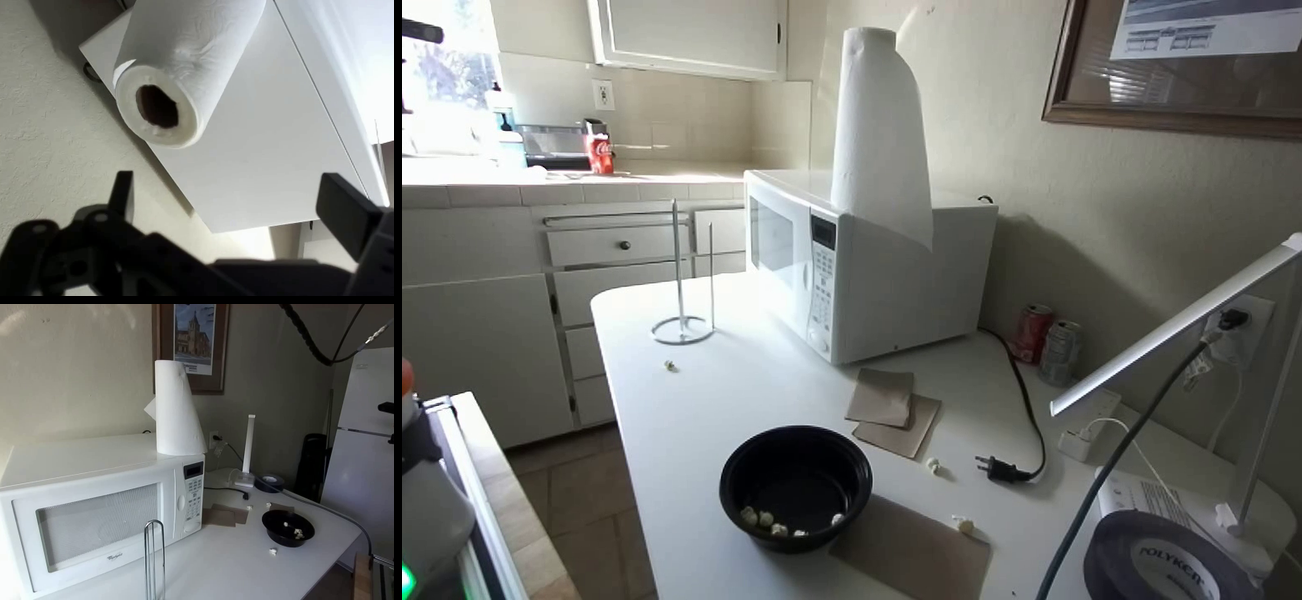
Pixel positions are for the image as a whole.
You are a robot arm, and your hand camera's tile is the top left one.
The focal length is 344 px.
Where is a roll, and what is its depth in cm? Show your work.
Location: (198, 37)
Edges: (126, 29), (234, 70)
Apparent size = √((234 - 126)² + (70 - 29)²) = 116 px
True size ≈ 11.4 cm
Distance = focal length · true size / apparent size = 344 · 11.4 / 116 = 33.8 cm
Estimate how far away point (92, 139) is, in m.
0.720
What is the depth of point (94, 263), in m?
0.115
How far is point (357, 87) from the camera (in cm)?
74.8
